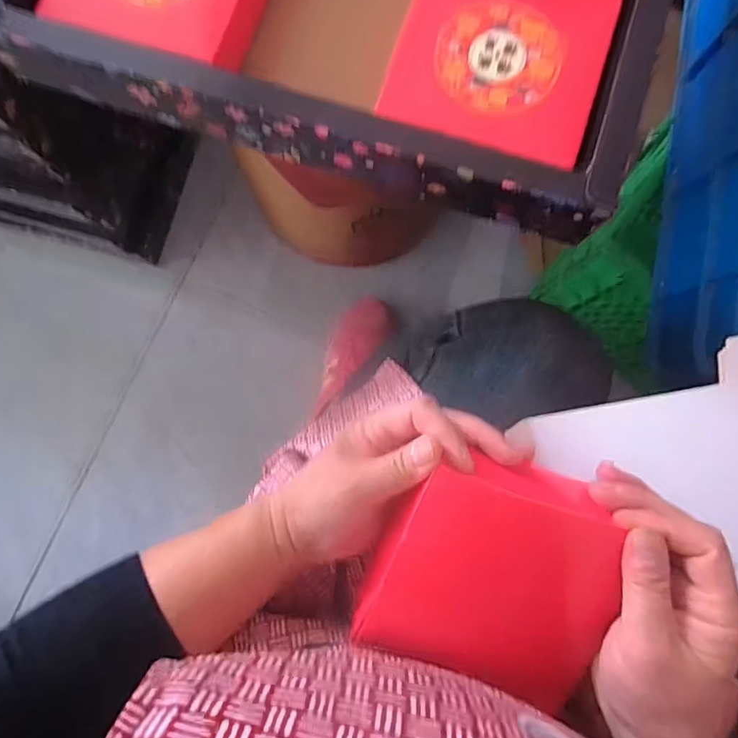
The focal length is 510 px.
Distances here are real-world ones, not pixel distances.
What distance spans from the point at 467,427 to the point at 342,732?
160 millimetres

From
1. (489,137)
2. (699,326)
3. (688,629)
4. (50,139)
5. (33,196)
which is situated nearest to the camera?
(688,629)

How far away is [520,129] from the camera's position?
1.002 ft

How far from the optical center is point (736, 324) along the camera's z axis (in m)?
0.374

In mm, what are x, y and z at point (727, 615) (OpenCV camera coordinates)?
(171, 116, 260)

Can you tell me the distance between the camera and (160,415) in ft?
2.484

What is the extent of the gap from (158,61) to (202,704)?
0.323m

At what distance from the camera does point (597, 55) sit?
1.016 ft

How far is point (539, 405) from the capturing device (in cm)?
33.6

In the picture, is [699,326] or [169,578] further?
[699,326]

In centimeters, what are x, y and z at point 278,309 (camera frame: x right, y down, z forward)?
(-14.1, -9.6, 77.5)

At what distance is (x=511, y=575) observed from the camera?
321 millimetres

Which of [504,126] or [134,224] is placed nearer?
[504,126]

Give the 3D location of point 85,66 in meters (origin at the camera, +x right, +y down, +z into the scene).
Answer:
(-0.185, -0.198, 0.309)

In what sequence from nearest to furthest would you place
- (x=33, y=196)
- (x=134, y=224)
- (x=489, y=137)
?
(x=489, y=137) → (x=33, y=196) → (x=134, y=224)

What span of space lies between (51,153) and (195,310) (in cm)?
31.4

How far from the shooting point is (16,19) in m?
0.291

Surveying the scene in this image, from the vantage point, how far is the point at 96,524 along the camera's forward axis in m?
0.728

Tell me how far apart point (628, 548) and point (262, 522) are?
0.193m

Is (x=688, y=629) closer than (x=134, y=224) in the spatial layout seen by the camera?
Yes

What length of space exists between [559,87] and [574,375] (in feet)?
0.598

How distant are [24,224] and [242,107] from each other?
23.61 inches

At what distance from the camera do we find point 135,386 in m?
0.750
